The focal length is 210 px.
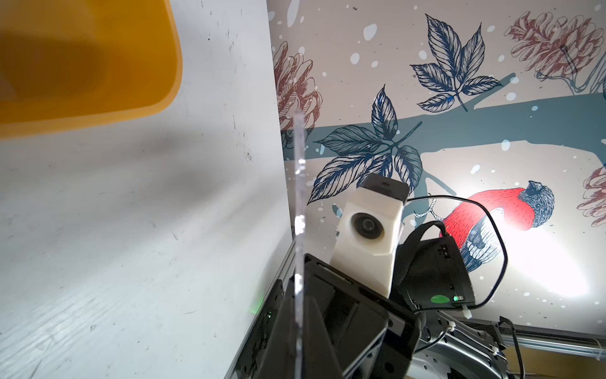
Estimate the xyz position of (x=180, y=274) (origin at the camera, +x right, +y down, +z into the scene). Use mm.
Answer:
(-136, 95, 242)

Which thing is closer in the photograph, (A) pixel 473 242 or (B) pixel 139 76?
(B) pixel 139 76

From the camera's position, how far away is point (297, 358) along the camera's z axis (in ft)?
0.21

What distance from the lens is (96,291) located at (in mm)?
165

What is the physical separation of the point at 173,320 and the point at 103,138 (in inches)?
7.25

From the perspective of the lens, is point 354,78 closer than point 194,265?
No

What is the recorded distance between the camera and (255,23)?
43.6cm

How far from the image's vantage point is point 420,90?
1.739 feet

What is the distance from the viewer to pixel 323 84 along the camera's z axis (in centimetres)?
58.5

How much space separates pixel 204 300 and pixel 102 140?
207 millimetres

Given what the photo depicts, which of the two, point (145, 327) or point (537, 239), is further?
point (537, 239)

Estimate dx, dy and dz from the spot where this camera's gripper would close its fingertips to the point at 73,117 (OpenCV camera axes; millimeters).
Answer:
(-108, -80, 5)

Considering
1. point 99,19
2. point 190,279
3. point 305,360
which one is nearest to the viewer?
point 305,360

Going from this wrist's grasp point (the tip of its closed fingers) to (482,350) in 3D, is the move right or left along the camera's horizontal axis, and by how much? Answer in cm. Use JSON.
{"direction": "right", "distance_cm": 25.8}

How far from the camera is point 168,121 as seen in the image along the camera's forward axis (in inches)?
9.06

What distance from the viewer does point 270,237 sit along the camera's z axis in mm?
486

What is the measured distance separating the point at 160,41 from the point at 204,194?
168 mm

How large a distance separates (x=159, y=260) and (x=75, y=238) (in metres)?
0.08

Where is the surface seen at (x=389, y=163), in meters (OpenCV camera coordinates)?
(0.254, -0.057, 0.599)

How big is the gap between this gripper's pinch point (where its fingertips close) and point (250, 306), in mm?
352

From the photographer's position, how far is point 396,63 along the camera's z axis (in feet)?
1.73

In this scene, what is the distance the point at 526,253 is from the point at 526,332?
0.768 feet

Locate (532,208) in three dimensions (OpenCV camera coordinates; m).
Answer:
(0.591, 0.055, 0.538)

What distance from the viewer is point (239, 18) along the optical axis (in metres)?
0.38

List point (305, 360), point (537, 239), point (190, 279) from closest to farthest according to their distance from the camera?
point (305, 360)
point (190, 279)
point (537, 239)

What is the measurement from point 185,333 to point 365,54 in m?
0.63

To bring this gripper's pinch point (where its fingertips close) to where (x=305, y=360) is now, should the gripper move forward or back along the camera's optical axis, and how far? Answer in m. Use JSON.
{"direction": "back", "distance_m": 0.032}
